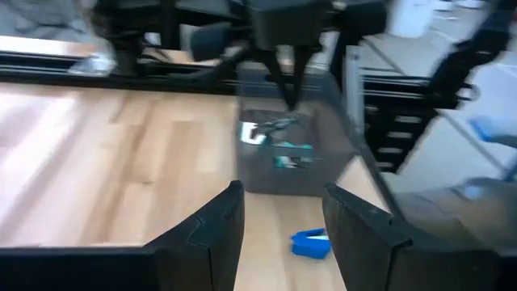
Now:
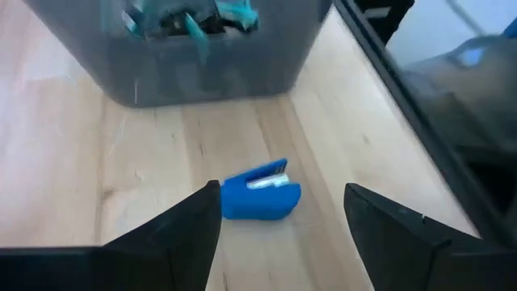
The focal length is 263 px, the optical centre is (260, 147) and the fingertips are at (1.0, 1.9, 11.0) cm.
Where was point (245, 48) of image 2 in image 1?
[305, 173]
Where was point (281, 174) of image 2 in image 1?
[324, 235]
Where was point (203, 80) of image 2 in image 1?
[285, 184]
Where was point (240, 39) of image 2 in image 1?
[304, 169]
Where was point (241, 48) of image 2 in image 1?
[303, 173]
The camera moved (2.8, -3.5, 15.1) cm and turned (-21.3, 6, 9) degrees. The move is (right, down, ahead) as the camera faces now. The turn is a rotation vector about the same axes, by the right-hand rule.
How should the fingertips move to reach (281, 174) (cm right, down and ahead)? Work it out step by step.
In image 1: (324, 235)
Lens distortion: small
Corrected for the turn = (324, 235) rotated by (21.3, -6, -9) degrees = (298, 126)
Disparity in y = 126 - 174 = -48 px
Pixels from centre = 126 - 147 = -21 px
Depth = (focal length · move down - pixels from centre · move ahead) / disparity = (263 · (-3.5) - (-21) · 15.1) / (-48) = (-920.5 - (-317.1)) / (-48) = -603.4 / (-48) = 12.6 cm
Right of the camera = (x - centre x) · depth / focal length = (281 - 260) · 12.6 / 263 = 1.0 cm
Down from the camera = (y - centre y) · depth / focal length = (174 - 147) · 12.6 / 263 = 1.3 cm
Offset = (right, down, depth) - fingertips = (1.0, 1.3, 12.6) - (1.0, 1.9, 11.0) = (0.0, -0.6, 1.6) cm
Is that point where the fingertips would close? no
